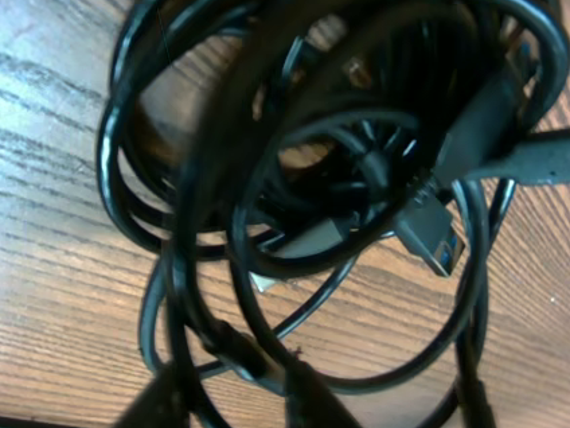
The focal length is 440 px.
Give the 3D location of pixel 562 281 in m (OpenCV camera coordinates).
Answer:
(0.139, 0.035, 0.232)

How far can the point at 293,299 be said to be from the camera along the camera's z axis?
0.19 m

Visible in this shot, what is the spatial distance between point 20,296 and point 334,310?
132mm

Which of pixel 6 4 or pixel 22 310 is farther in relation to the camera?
pixel 22 310

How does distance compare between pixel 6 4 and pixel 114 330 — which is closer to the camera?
pixel 6 4

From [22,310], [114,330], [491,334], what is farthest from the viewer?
[491,334]

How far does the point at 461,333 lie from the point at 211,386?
0.512 ft

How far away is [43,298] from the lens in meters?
0.15

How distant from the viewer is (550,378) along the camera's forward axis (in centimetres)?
33.8

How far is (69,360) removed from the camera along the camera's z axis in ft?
0.61

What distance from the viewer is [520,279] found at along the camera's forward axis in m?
0.22

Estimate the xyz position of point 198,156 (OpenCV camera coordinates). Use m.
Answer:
(-0.015, -0.010, 0.076)

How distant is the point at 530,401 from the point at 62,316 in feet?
1.22

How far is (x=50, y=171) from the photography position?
0.12 m

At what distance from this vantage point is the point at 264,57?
79 millimetres

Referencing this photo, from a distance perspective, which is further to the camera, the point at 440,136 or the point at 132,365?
the point at 132,365

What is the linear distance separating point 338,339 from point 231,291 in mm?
77

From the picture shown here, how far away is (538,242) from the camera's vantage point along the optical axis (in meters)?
0.20

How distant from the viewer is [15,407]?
0.20 meters

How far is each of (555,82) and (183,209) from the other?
7.9cm

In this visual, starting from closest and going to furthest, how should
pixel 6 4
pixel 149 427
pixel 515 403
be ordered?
pixel 149 427 → pixel 6 4 → pixel 515 403

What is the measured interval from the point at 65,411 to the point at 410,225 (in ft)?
0.69

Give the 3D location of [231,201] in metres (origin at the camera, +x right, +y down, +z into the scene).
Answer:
(-0.010, -0.002, 0.083)
